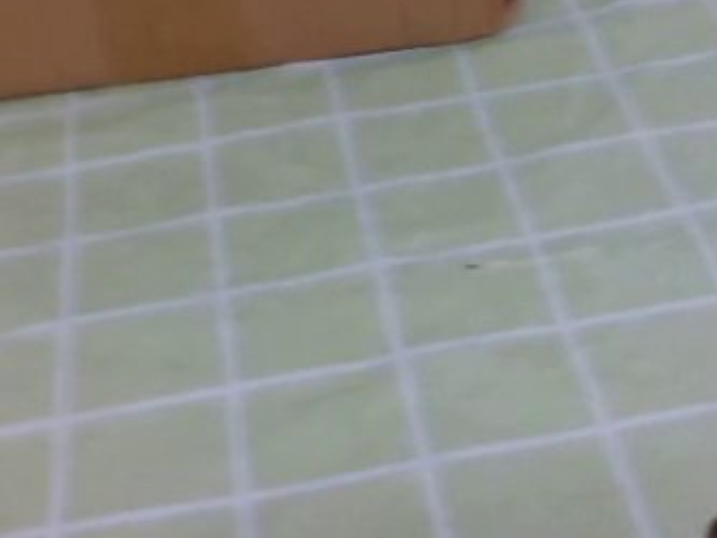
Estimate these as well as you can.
Which is closer to the camera if you compare the spot at pixel [634, 313] and the spot at pixel [608, 130]?
The spot at pixel [634, 313] sits closer.
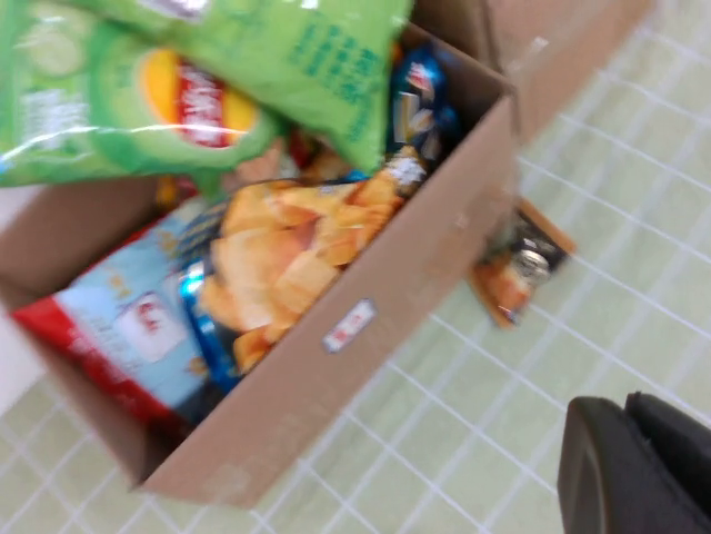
Which is closer to the camera if you compare the spot at pixel [408, 368] and the spot at pixel [97, 36]?
The spot at pixel [97, 36] sits closer.
